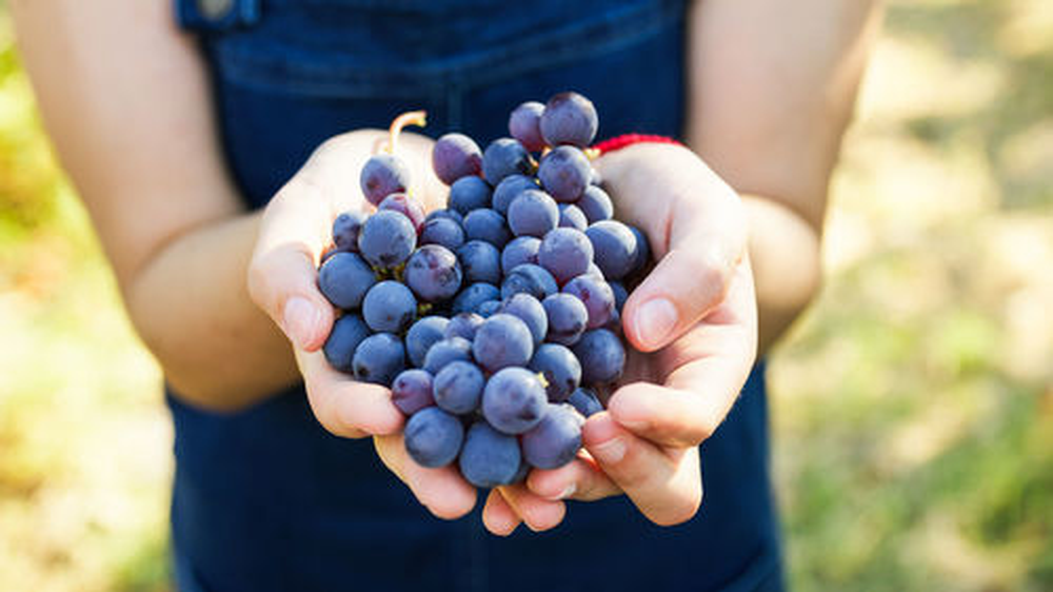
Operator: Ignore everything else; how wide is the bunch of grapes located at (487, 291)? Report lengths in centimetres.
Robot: 9.4 centimetres.
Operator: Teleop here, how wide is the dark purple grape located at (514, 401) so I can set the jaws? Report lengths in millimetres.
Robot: 19 millimetres.
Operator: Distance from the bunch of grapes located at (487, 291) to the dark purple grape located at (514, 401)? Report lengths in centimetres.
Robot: 5.8 centimetres.
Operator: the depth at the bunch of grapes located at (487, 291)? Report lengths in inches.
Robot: 19.3 inches.
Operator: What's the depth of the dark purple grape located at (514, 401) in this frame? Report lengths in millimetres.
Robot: 443 millimetres.
